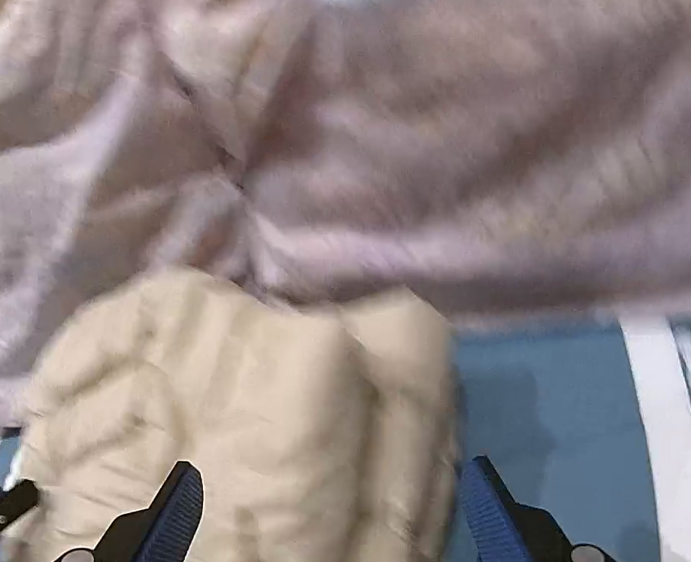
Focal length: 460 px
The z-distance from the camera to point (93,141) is 12.5 inches.
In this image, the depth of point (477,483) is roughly 3.8 inches.
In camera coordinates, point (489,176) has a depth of 9.7 inches.
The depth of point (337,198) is 11.8 inches.
